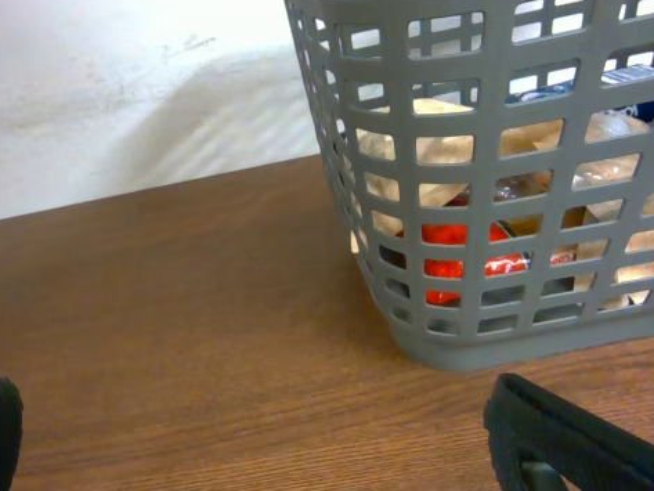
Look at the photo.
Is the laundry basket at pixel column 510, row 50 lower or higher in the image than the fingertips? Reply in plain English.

The laundry basket at pixel column 510, row 50 is higher in the image.

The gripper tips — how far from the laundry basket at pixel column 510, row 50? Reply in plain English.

The Euclidean distance from the gripper fingertips to the laundry basket at pixel column 510, row 50 is 0.148 meters.

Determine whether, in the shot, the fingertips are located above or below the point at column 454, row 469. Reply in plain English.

The fingertips appear above the point at column 454, row 469 in the shot.

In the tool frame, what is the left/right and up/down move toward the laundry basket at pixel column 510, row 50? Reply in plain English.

The alignment correction needed for the laundry basket at pixel column 510, row 50 in the tool frame is 0.087 meters right and 0.064 meters up.

